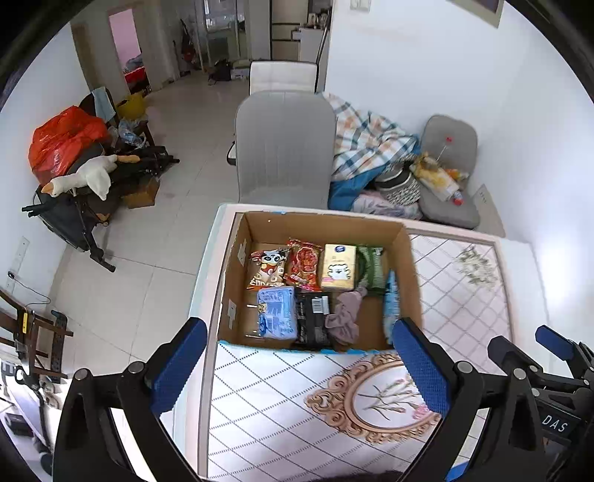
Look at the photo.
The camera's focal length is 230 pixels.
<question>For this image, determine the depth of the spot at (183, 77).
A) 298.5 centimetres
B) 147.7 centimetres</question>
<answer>A</answer>
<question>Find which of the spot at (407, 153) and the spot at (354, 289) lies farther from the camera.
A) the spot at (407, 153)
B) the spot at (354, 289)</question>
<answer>A</answer>
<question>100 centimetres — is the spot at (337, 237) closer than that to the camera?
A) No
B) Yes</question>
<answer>B</answer>
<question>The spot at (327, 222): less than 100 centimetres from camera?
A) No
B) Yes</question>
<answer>B</answer>
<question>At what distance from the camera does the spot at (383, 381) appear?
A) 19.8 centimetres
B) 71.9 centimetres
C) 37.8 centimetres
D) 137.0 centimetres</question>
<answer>C</answer>
